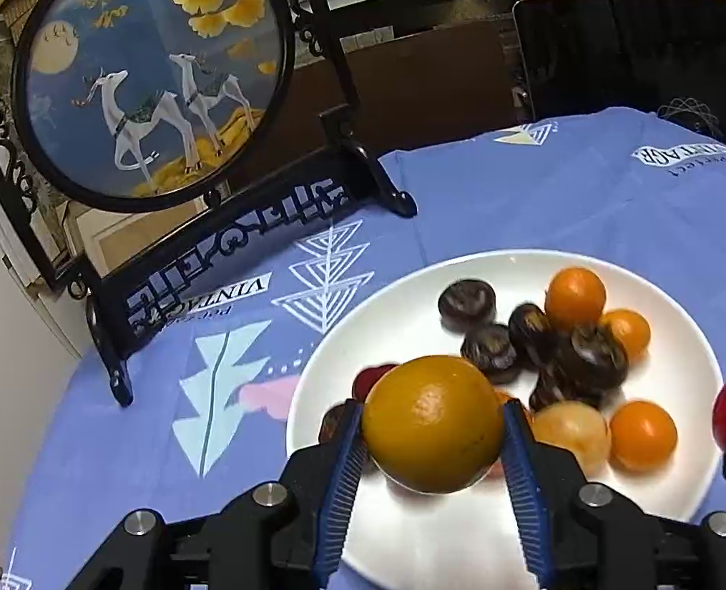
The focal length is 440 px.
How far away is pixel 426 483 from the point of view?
0.10 meters

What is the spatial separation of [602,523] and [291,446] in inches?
8.00

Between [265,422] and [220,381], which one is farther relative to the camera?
[220,381]

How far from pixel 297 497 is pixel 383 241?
0.40 m

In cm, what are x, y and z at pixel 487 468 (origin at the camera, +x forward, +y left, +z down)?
(10.0, -3.0, 4.3)

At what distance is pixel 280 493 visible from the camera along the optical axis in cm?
7.9

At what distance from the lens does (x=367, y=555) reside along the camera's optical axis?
0.18 meters

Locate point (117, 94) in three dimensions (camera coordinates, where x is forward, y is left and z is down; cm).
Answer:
(35.6, 25.1, -19.5)

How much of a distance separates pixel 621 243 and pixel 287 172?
0.36 m

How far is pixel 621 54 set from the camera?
90.4 centimetres

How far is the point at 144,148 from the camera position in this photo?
1.285ft

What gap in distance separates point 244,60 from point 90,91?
0.544ft

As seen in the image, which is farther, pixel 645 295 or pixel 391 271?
pixel 391 271

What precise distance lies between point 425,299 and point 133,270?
1.031 ft

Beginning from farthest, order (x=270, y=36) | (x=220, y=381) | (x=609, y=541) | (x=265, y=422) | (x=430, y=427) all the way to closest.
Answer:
1. (x=270, y=36)
2. (x=220, y=381)
3. (x=265, y=422)
4. (x=430, y=427)
5. (x=609, y=541)

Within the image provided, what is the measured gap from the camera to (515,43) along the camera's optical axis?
3.256ft

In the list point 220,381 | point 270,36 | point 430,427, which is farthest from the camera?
point 270,36

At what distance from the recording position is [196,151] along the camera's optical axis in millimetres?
422

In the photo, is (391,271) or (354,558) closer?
(354,558)

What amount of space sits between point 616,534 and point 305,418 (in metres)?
0.22

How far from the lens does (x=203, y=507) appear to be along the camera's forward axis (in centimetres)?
26.8

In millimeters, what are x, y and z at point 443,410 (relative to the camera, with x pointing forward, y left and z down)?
(97, -18, 26)

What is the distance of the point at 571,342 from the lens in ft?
0.70
